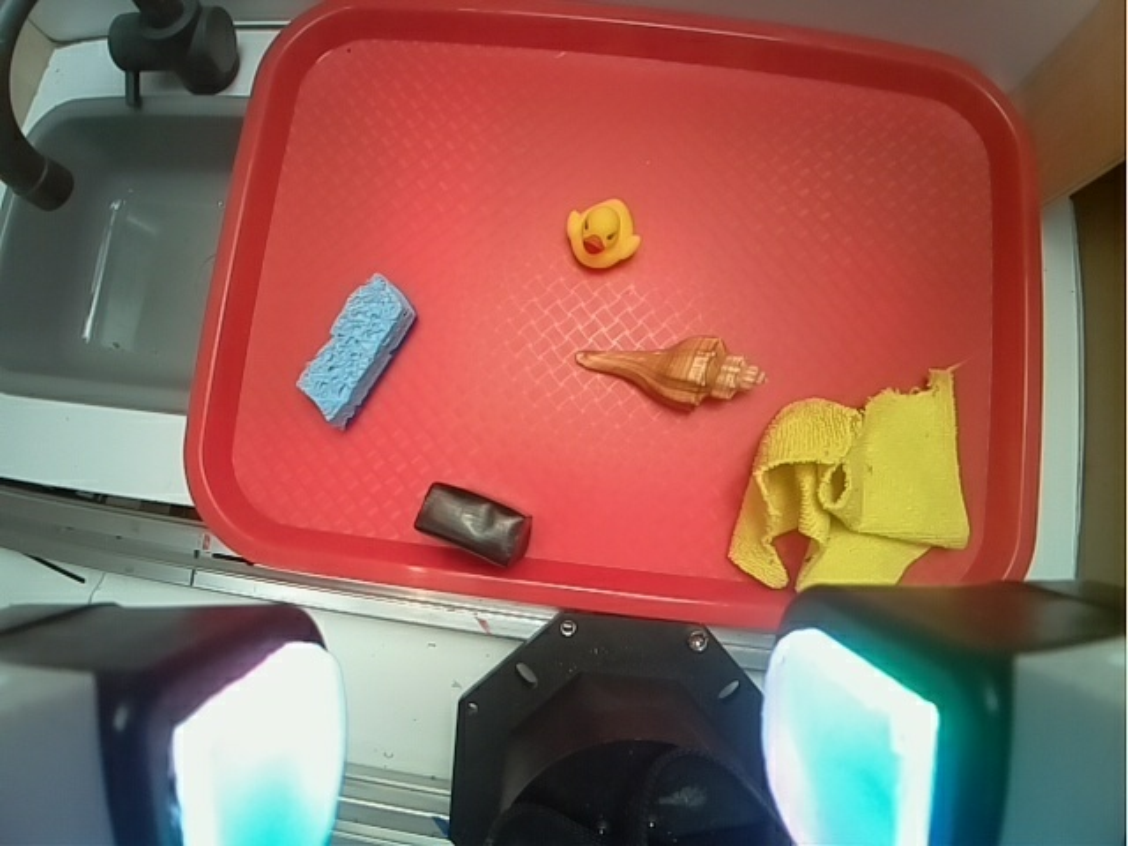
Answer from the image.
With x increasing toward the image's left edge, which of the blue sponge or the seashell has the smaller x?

the seashell

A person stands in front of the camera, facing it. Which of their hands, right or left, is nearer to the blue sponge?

right

